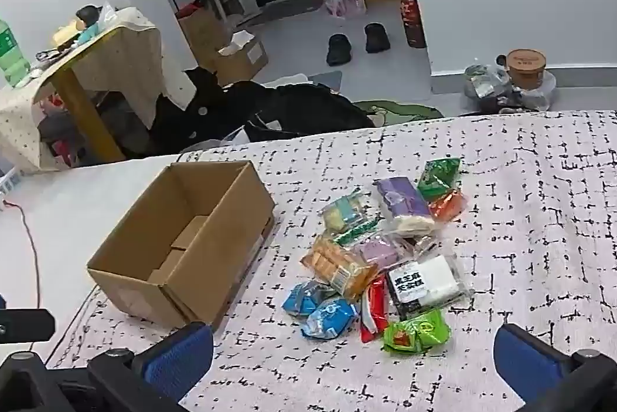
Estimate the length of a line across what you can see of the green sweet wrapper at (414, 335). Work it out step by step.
Actual span ~ 6.0 cm
Endpoints: (382, 346), (446, 325)
Span in the image = sqrt((446 - 382)**2 + (346 - 325)**2) = 67 px
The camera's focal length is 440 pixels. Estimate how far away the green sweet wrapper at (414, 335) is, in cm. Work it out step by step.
Distance = focal length * actual span / span in the image = 440 * 6.0 / 67 = 39.4 cm
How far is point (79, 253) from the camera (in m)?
0.673
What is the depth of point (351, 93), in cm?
174.2
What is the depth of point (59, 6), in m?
1.415
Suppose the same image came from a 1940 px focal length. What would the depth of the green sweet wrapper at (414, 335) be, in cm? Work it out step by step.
Distance = focal length * actual span / span in the image = 1940 * 6.0 / 67 = 173.7 cm
